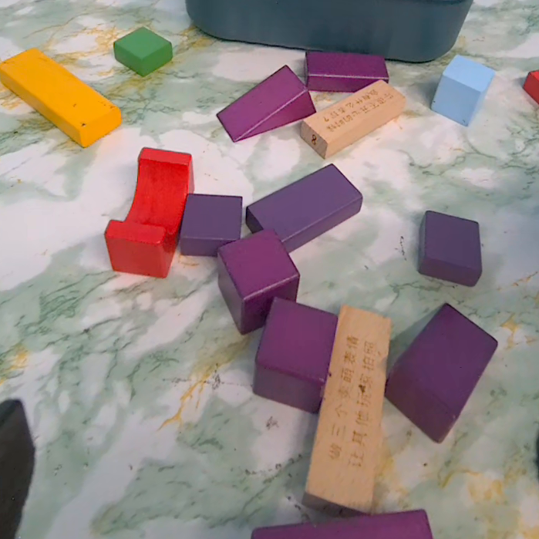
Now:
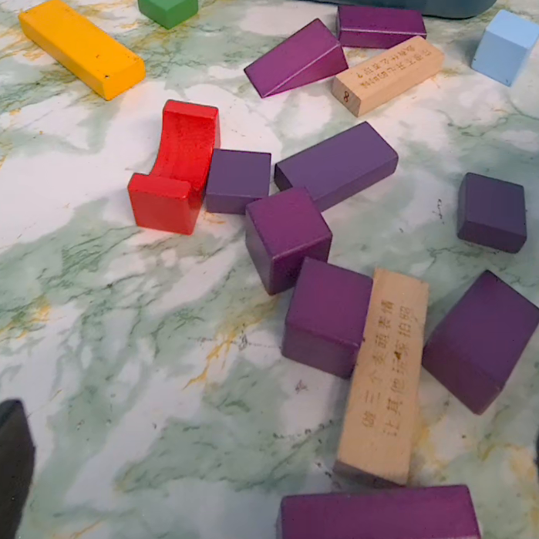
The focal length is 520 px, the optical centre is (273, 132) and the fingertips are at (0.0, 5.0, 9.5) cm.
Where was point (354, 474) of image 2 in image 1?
[321, 505]
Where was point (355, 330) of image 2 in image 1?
[321, 366]
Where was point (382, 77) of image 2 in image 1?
[347, 120]
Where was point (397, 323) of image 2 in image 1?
[361, 357]
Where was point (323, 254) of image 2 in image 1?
[291, 293]
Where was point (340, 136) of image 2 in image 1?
[308, 178]
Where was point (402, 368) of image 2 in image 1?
[366, 400]
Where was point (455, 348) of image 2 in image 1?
[416, 379]
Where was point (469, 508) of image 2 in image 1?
[427, 532]
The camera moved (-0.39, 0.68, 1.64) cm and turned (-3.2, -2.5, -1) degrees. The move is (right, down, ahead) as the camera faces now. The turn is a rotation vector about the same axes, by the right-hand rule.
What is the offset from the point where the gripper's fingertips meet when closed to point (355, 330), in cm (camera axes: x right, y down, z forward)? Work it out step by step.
Match in image 1: (321, 366)
Lens distortion: small
Without the rotation = (321, 366) rotated by (3.2, 2.5, 1) degrees = (339, 334)
Shift in x = 339 − 355 = -16 px
Pixels from centre = 339 − 273 = 66 px
Depth = (focal length × move right − pixels from centre × move ahead) / shift = (520 × (-0.39) − 66 × 1.64) / (-16) = (-202.8 − 108.24) / (-16) = -311.04 / (-16) = 19.4 cm
Right of the camera ≈ 3.0 cm
Down from the camera ≈ 6.9 cm
Offset = (right, down, depth) − fingertips = (3.0, 6.9, 19.4) − (0.0, 5.0, 9.5) = (3.0, 1.9, 9.9) cm
Between the fingers? no
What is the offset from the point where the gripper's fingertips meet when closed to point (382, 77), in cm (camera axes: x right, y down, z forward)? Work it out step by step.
Match in image 1: (347, 120)
Lens distortion: small, but non-square pixels can throw off triangulation
Estimated depth ≈ 32.1 cm
Right of the camera ≈ 6.7 cm
Down from the camera ≈ -3.2 cm
Offset = (right, down, depth) − fingertips = (6.7, -3.2, 32.1) − (0.0, 5.0, 9.5) = (6.7, -8.2, 22.6) cm
Between the fingers? no
